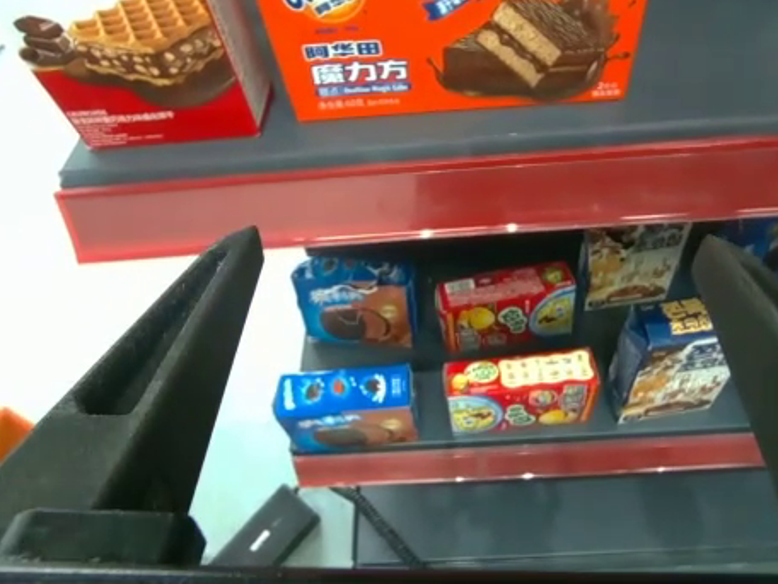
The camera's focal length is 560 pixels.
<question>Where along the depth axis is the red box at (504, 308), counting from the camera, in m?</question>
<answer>0.589 m from the camera.</answer>
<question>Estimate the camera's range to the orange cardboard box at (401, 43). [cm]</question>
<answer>That's 24.8 cm.</answer>
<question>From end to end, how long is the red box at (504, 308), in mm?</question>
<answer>I make the red box at (504, 308) about 146 mm.</answer>
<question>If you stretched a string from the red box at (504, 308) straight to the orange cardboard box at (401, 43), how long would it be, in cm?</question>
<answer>Close to 37.6 cm.</answer>
